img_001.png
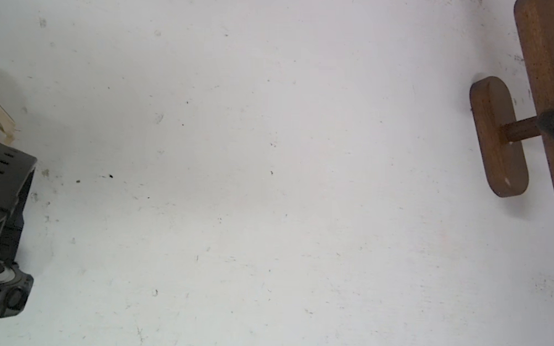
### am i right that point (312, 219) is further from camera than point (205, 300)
Yes.

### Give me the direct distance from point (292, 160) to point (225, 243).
3.5 in.

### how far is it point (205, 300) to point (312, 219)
4.3 in.

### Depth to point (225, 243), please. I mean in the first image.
10.4 in.

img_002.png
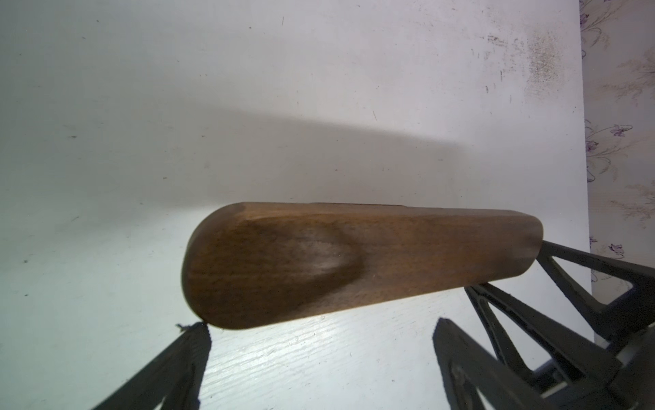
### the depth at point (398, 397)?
9.2 in.

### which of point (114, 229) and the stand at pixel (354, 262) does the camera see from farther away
Point (114, 229).

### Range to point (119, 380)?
5.5 in.

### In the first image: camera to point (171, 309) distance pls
9.2 in.

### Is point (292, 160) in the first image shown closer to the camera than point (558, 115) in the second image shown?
Yes.

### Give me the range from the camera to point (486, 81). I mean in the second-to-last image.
18.2 in.

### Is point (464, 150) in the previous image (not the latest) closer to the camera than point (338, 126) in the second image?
No.

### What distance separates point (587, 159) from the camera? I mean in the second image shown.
18.7 in.

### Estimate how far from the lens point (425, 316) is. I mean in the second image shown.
9.8 in.

